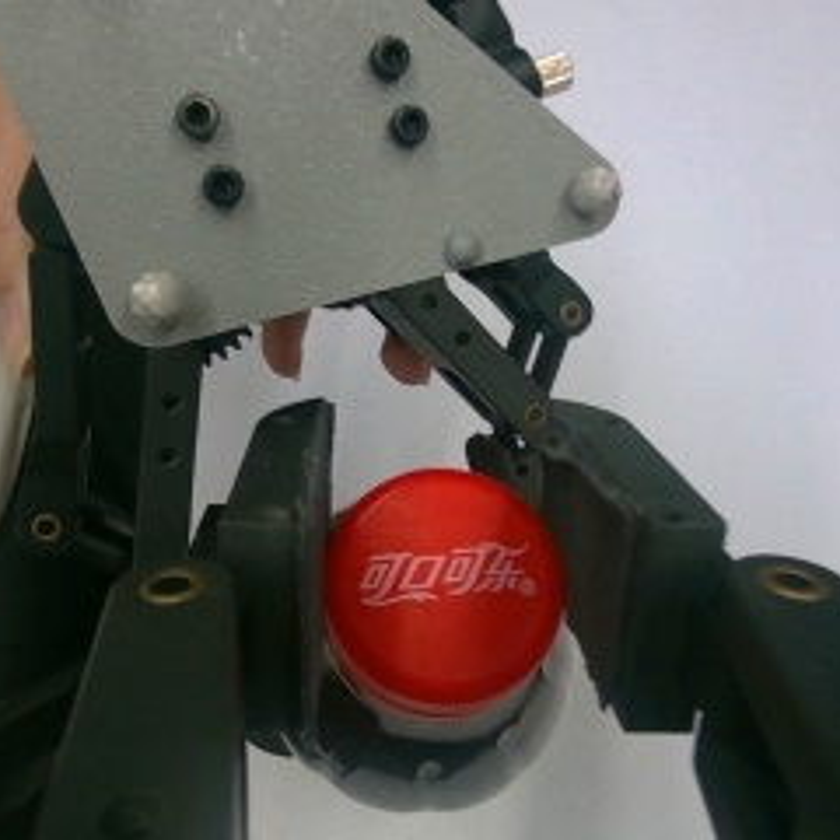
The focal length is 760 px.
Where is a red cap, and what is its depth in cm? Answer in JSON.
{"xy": [446, 586], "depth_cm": 8.7}
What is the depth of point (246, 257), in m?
0.085
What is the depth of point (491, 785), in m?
0.122
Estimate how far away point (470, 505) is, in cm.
9.0
